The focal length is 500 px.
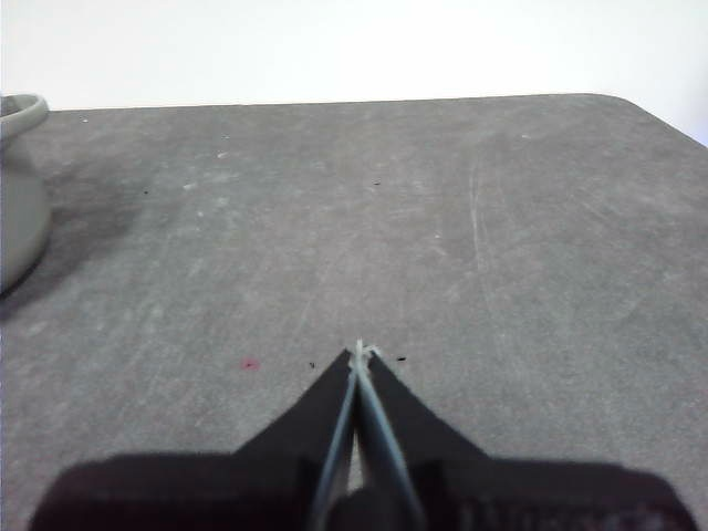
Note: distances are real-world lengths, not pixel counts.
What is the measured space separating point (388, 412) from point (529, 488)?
1.65 inches

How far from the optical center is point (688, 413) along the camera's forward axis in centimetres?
26.1

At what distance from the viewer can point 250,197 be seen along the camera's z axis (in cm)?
47.7

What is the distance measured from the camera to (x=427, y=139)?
60.3 cm

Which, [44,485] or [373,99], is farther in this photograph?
[373,99]

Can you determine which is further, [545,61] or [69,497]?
[545,61]

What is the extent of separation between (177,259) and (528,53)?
57.2cm

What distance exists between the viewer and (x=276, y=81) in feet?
2.338

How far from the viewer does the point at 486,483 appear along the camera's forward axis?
55mm

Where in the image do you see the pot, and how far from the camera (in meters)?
[17, 188], 0.334 meters

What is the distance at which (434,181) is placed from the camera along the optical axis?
50.1 cm

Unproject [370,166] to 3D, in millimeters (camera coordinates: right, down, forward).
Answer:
(8, -105, 536)

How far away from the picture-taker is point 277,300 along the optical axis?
0.343 meters

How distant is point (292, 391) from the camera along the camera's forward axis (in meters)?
0.276

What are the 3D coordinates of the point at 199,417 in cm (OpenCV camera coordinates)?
(-8.5, 8.1, 26.2)

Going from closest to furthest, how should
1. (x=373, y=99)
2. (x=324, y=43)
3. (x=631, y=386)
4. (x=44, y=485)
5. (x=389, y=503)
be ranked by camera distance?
(x=389, y=503), (x=44, y=485), (x=631, y=386), (x=324, y=43), (x=373, y=99)

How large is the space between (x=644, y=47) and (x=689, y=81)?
96 millimetres

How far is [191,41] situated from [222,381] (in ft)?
1.841
